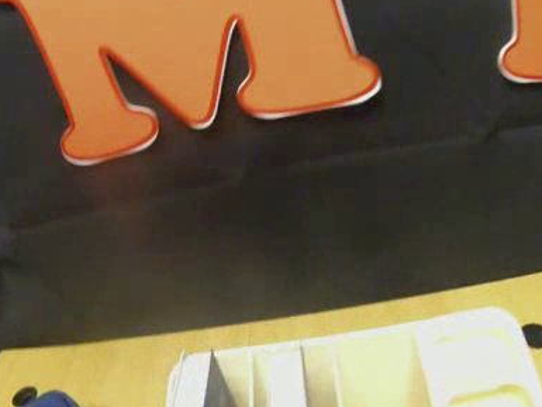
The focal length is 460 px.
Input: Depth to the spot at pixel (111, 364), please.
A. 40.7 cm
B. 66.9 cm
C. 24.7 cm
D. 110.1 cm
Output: B.
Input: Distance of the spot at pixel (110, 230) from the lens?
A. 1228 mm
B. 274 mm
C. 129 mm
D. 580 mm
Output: D.
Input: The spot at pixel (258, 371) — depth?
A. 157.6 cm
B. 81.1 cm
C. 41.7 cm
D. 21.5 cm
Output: C.
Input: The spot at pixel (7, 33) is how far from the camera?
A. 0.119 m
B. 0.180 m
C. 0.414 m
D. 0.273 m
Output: C.
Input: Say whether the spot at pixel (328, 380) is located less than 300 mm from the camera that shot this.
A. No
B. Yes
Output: A.
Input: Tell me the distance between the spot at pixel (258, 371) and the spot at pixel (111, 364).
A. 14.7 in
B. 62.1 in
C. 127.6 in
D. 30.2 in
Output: A.
